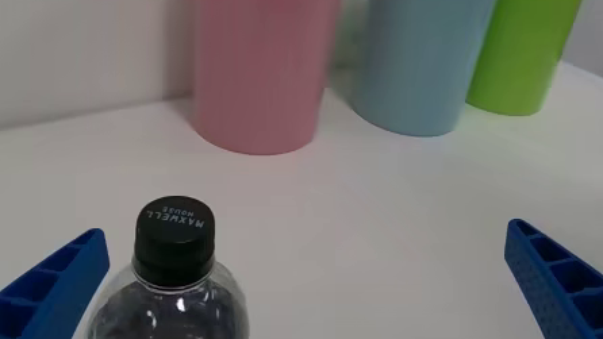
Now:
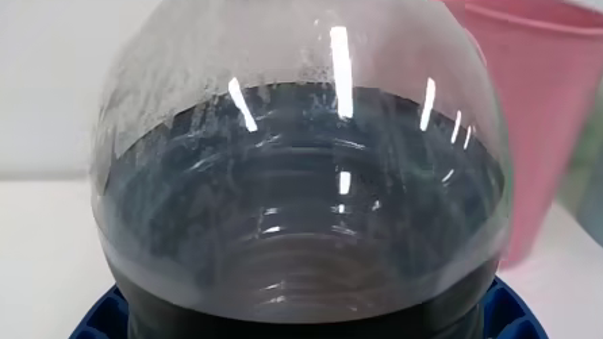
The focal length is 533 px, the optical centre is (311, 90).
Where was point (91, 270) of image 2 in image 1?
out of view
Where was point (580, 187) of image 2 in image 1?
[352, 83]
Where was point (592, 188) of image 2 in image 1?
[355, 80]
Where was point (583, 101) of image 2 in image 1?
[328, 12]
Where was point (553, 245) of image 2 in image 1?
[331, 127]
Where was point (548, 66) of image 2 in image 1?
out of view
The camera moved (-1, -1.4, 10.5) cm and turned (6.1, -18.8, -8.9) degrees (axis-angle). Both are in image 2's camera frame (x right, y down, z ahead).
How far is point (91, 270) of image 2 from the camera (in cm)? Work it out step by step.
In image 1: out of view, so can't triangulate
Depth ≈ 39.1 cm
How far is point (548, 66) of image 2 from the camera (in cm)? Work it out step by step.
In image 1: out of view, so can't triangulate
Depth ≈ 37.5 cm
